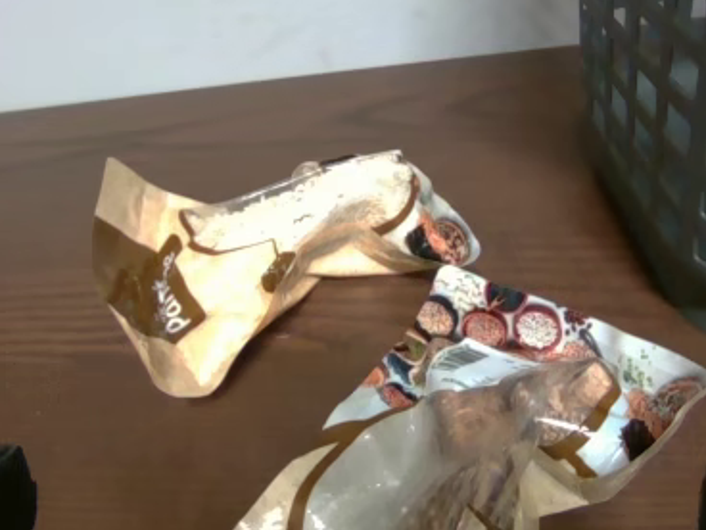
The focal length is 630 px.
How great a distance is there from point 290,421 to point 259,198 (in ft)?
0.392

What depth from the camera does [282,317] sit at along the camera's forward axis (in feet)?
1.094

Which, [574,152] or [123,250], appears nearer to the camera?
[123,250]

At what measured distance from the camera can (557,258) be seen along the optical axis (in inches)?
13.53

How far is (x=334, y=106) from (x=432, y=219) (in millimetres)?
244

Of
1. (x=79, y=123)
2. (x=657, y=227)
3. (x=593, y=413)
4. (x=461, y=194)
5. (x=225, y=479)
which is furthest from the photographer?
(x=79, y=123)

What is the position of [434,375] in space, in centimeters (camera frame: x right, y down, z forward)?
(3.3, 4.6, 26.1)

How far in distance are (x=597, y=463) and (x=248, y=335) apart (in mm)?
163

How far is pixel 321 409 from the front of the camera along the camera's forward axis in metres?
0.283

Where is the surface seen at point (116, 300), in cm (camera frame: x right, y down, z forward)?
(-11.8, 1.8, 30.5)

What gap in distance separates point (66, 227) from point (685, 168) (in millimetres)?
382

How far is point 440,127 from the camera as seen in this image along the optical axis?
47.8cm

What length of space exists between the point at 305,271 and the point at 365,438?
112mm

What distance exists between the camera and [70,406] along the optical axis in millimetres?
302

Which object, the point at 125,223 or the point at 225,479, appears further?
the point at 125,223

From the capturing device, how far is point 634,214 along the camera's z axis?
334 mm

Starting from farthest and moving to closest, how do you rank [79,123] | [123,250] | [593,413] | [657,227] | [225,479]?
[79,123] > [123,250] > [657,227] > [225,479] > [593,413]

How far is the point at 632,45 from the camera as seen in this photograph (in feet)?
0.945

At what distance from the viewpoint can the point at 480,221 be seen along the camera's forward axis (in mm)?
379

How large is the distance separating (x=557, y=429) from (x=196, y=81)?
1.677 feet

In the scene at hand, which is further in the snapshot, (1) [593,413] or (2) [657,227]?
(2) [657,227]

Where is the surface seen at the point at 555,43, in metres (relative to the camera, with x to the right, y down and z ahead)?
(0.182, -0.201, 0.568)

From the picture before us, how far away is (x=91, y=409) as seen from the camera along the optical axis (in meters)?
0.299
